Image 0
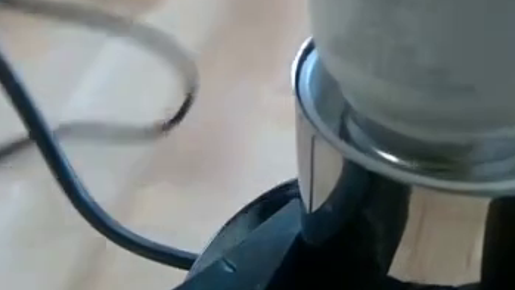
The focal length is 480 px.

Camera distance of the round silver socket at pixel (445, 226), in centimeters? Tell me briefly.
Approximately 6.0 centimeters.

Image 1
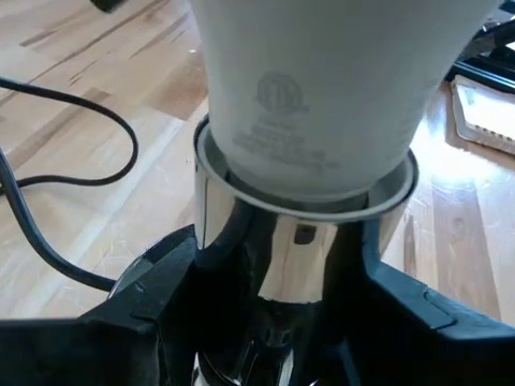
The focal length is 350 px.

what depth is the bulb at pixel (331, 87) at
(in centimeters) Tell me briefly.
Maybe 5.1 centimeters.

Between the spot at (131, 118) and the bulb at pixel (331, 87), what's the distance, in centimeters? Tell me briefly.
I get 25.7 centimeters.

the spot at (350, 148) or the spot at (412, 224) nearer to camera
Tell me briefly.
It looks like the spot at (350, 148) is nearer.

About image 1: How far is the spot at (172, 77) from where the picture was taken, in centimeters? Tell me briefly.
The depth is 33.0 centimeters.

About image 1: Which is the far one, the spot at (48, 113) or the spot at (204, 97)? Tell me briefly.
The more distant is the spot at (204, 97).

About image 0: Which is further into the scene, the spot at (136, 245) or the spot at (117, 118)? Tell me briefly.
The spot at (117, 118) is further.

